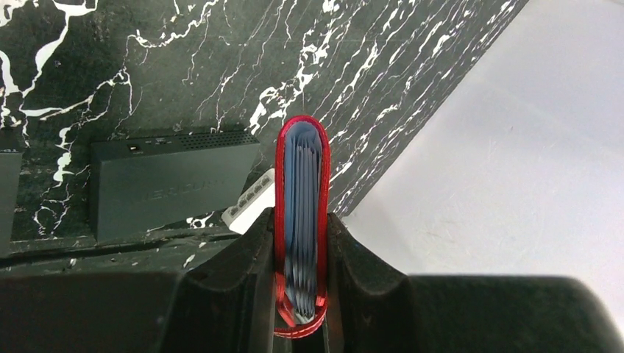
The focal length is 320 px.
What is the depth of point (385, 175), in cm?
83.9
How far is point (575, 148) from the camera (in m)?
0.643
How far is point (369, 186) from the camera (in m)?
0.807
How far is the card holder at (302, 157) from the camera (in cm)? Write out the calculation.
Actual size: about 1.9 cm
Edge pixels: (274, 226), (325, 227)
Size in the image = sqrt((325 - 274)^2 + (227 - 226)^2) = 51 px
Depth = focal length * actual size / size in the image = 320 * 1.9 / 51 = 11.9 cm
